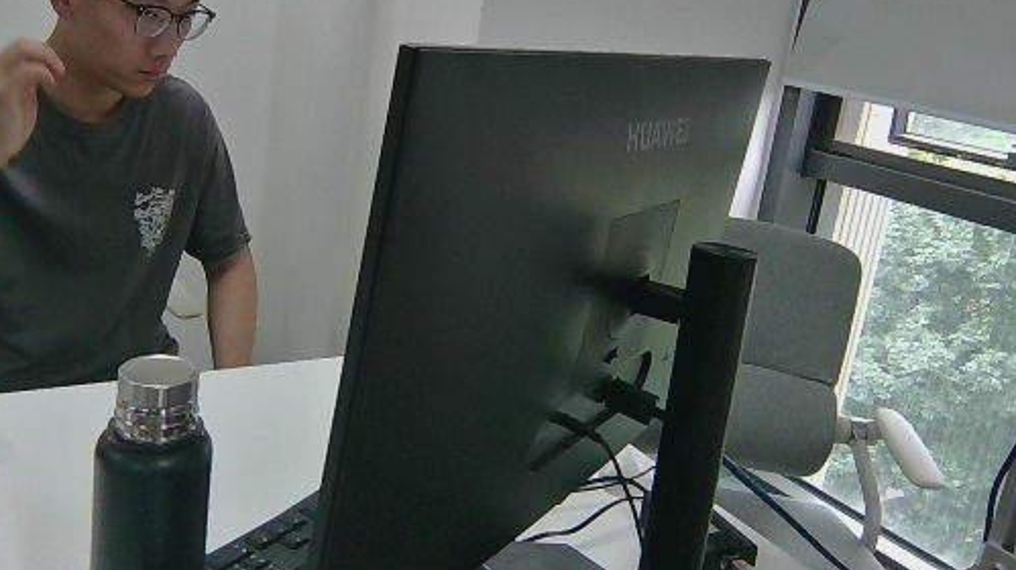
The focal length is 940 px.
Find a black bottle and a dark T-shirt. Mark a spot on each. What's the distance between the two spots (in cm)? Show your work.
Black bottle: pixel (153, 450), depth: about 55.7 cm
Dark T-shirt: pixel (53, 271), depth: about 121.0 cm
Offset in the image plane: about 32.9 cm
Depth offset = 121.0 - 55.7 = 65.3 cm
Total distance = sqrt(offset in the image plane^2 + depth offset^2) = sqrt(32.9^2 + 65.3^2) = 73.1 cm
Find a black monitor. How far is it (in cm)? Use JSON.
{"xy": [546, 180], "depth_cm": 49.9}
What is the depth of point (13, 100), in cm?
101.3
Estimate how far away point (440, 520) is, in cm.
52.1
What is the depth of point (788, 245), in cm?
161.5
